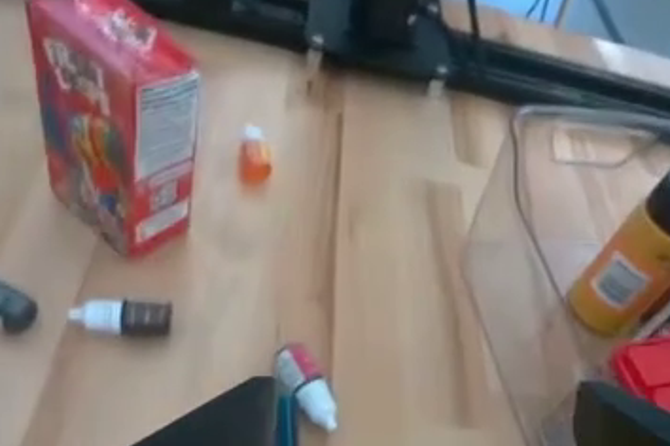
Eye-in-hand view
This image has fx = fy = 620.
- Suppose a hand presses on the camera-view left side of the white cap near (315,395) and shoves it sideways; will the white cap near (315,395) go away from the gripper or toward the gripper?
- Toward the gripper.
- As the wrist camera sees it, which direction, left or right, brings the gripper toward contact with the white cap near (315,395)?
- Left.
